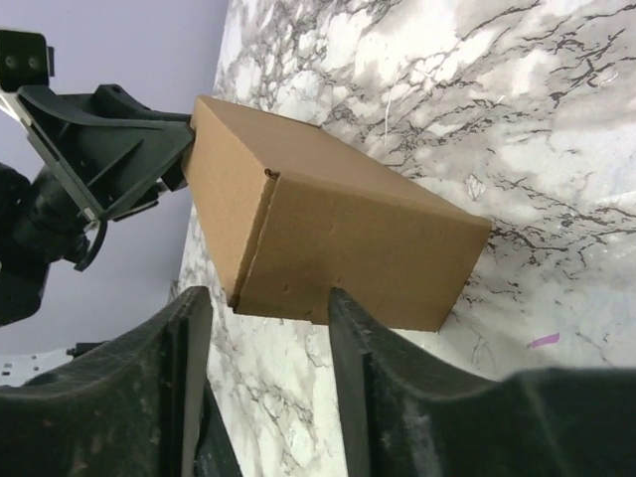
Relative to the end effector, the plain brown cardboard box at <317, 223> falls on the right.
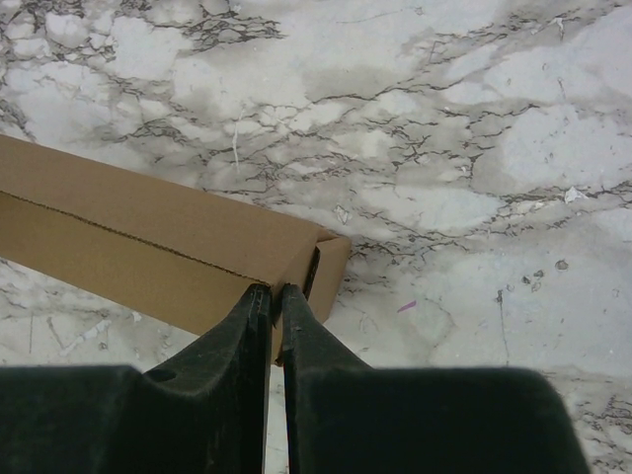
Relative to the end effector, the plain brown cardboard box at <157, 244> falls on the left.
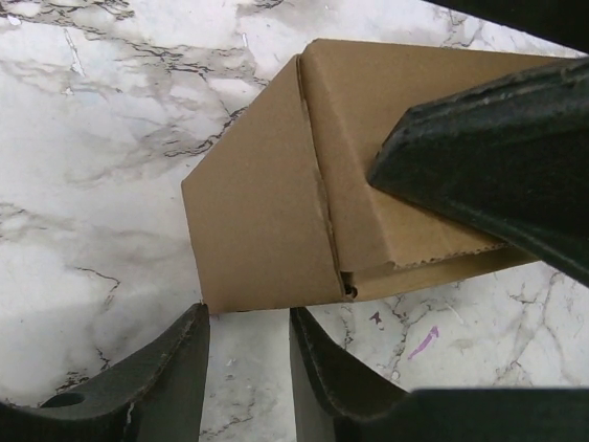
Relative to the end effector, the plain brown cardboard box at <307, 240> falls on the right.
